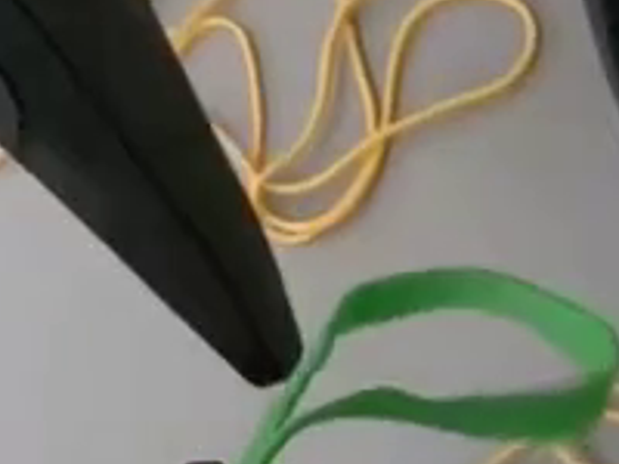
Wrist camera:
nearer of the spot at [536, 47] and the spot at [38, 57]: the spot at [38, 57]
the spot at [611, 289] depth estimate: 23.1 centimeters
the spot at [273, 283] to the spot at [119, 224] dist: 1.9 centimeters
